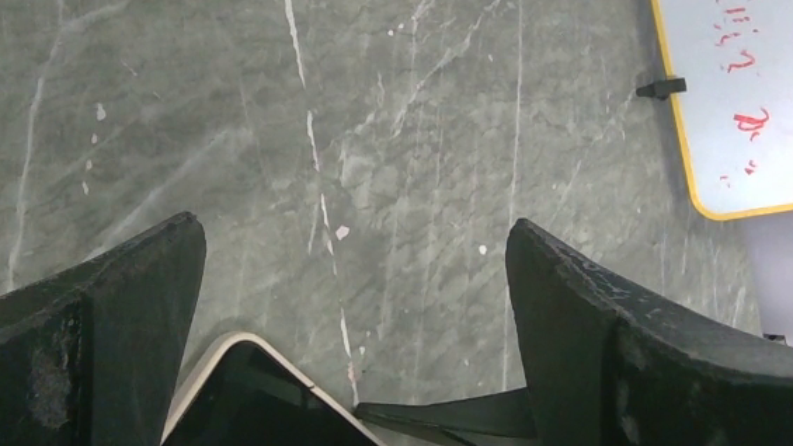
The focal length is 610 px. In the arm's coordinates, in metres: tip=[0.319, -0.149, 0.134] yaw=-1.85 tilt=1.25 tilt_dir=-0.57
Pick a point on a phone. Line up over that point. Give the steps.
Phone: at (256, 415)
Spot straight below the gripper: (149, 252)
Offset right in the picture ≈ 0.048 m
Offset up in the picture ≈ -0.064 m
Picture right, in the arm's axes = (cos(yaw), sin(yaw)) = (cos(-1.85), sin(-1.85)) = (-0.276, -0.961)
Picture up, in the arm's axes = (-sin(yaw), cos(yaw)) = (0.961, -0.276)
Move = offset right × picture right + offset up × picture up = 0.048 × (-0.276, -0.961) + (-0.064) × (0.961, -0.276) = (-0.075, -0.028) m
New position = tip + move = (0.319, -0.149) + (-0.075, -0.028) = (0.244, -0.177) m
Length of the move = √((-0.075)² + (-0.028)²) = 0.080 m
Lined up before moving (within 0.02 m)? 0.080 ≥ 0.02, so no
